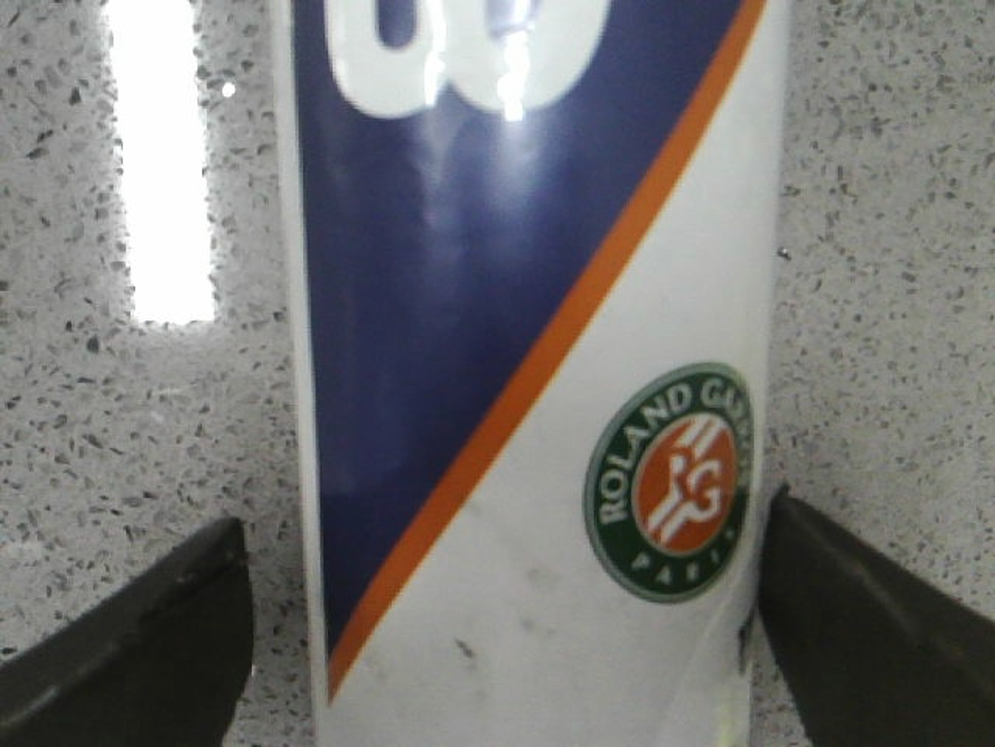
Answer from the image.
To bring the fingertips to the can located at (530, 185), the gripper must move 0 cm right, 6 cm up and 1 cm back.
